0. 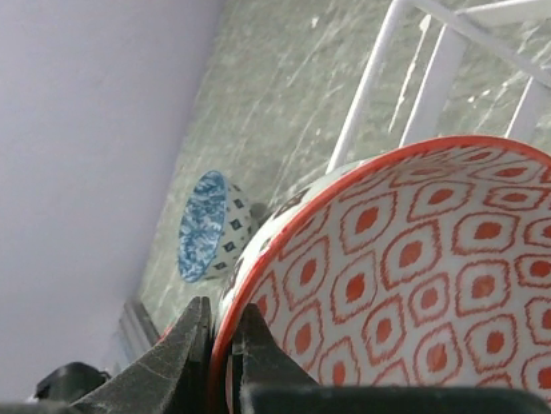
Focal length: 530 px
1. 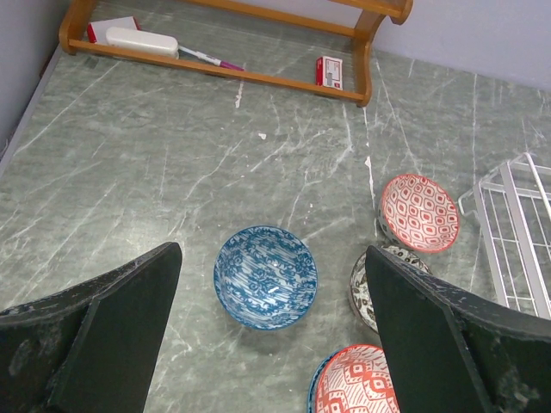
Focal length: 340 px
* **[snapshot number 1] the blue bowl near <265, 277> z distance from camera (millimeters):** 424
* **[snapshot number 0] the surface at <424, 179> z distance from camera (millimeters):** 153
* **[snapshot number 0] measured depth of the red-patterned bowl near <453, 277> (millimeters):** 170
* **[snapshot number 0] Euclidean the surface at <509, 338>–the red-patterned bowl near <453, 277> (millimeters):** 27
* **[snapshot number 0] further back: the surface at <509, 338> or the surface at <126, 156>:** surface at <126, 156>
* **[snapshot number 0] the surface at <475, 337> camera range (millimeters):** 171
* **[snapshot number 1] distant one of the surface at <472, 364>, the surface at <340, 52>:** surface at <340, 52>
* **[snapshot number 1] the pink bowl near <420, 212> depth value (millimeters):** 483
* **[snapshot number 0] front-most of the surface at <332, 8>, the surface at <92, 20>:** surface at <332, 8>
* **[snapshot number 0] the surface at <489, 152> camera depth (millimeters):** 141
